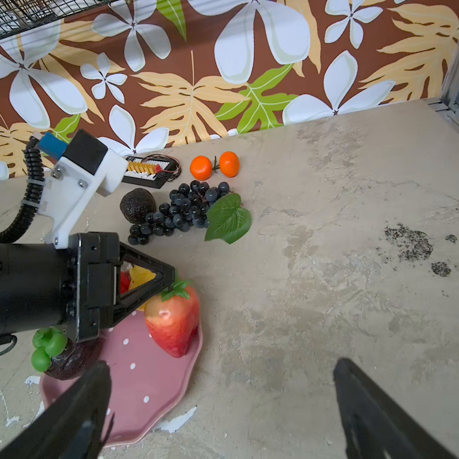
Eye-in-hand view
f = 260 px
Is the width of the red strawberry-shaped toy fruit at (173, 321) above 10 cm?
=> No.
Nearer to camera: the red strawberry-shaped toy fruit at (173, 321), or the green leaf at (228, 220)?
=> red strawberry-shaped toy fruit
